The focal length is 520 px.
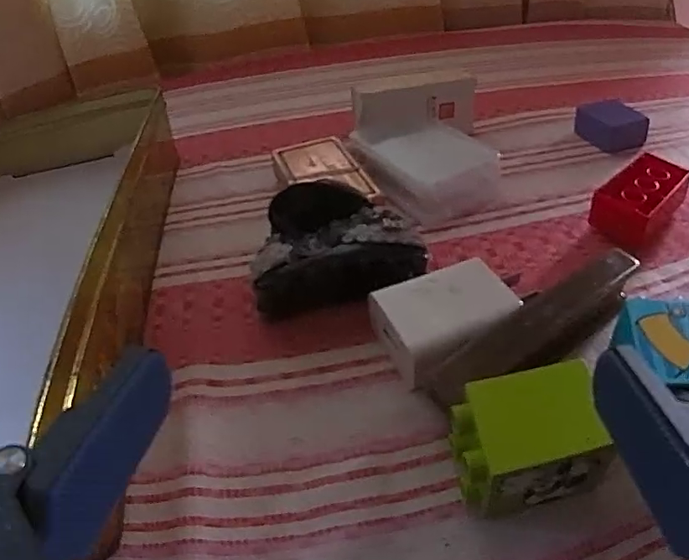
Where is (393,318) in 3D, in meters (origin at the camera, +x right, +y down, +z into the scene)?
(0.017, 0.014, 0.177)

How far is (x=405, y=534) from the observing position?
139 mm

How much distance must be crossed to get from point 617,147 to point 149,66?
0.444 m

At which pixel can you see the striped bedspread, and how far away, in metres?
(312, 511), 0.148 metres

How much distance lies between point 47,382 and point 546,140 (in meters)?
0.308

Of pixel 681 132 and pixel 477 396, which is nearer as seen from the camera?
pixel 477 396

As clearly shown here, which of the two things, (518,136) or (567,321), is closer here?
(567,321)

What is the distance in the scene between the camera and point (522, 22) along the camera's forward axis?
526 mm

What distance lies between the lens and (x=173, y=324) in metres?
0.216

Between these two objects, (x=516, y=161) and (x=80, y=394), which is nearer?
(x=80, y=394)

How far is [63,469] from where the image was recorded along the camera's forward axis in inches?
2.81

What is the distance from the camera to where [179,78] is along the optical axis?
481 millimetres

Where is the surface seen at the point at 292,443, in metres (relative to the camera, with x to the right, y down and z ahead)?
(-0.018, 0.056, 0.168)

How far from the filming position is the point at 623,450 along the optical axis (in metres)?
0.091

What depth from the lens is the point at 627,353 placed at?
0.097m

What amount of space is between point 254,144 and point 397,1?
27.1cm

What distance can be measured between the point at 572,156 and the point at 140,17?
17.20 inches

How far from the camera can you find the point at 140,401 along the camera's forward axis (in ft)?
0.326
